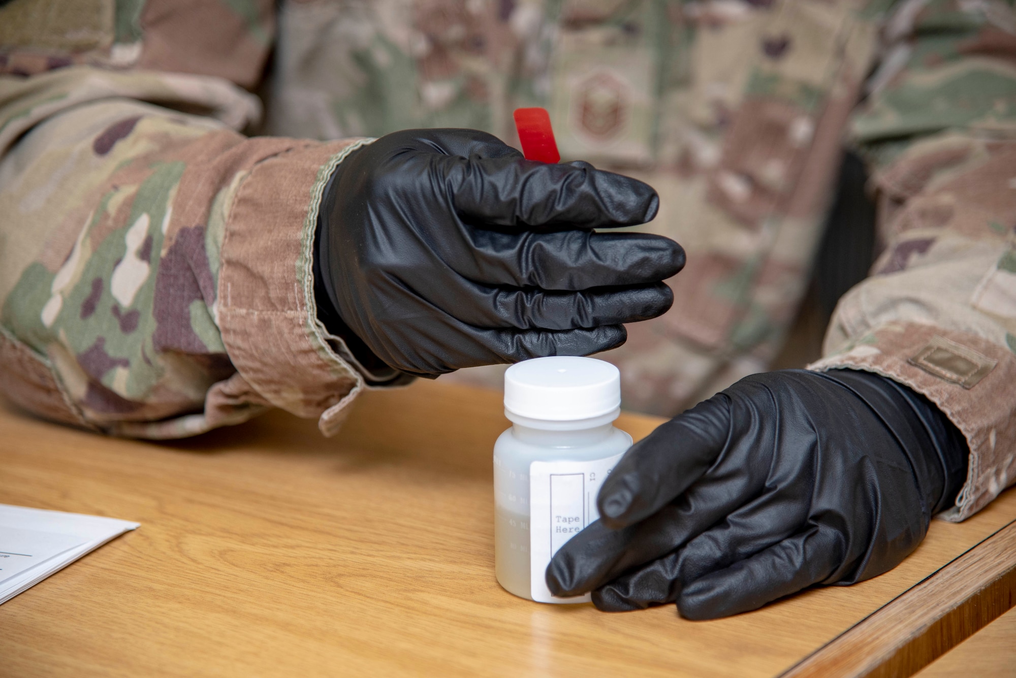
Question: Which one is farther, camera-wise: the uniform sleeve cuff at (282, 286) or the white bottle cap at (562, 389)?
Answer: The uniform sleeve cuff.

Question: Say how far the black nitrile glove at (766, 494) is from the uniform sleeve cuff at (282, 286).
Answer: 23.4 centimetres.

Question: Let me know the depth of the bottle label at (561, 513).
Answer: 41.3 centimetres.

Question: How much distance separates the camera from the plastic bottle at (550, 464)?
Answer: 40.7 centimetres.

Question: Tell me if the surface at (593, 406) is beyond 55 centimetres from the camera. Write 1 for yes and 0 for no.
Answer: 0

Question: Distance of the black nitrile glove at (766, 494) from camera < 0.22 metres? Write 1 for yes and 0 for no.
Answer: 0

